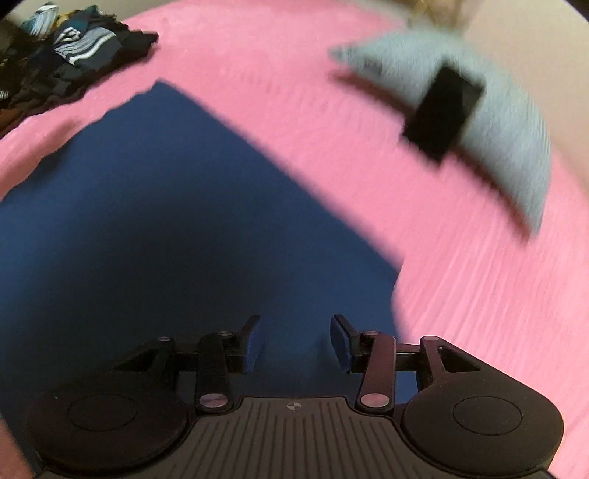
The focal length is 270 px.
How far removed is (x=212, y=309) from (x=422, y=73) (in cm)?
47.6

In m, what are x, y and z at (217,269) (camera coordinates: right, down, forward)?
(-0.081, 0.019, 0.285)

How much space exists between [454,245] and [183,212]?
1.237ft

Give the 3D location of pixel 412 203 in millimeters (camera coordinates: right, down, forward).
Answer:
(177, -71, 378)

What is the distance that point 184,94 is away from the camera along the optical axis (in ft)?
1.330

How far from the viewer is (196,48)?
490 millimetres

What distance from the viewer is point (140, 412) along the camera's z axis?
4.7 centimetres

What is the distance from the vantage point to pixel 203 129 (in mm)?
369

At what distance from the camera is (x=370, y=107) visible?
465mm

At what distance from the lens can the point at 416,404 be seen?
0.180 ft

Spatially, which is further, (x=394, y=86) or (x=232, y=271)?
(x=394, y=86)

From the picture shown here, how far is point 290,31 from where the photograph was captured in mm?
582

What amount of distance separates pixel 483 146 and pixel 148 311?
53.9 centimetres

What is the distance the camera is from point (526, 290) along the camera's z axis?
35.4cm

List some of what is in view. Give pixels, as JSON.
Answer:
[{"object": "dark block", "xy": [442, 114]}]

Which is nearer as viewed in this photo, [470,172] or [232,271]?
[232,271]

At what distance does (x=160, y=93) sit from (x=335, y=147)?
1.092ft
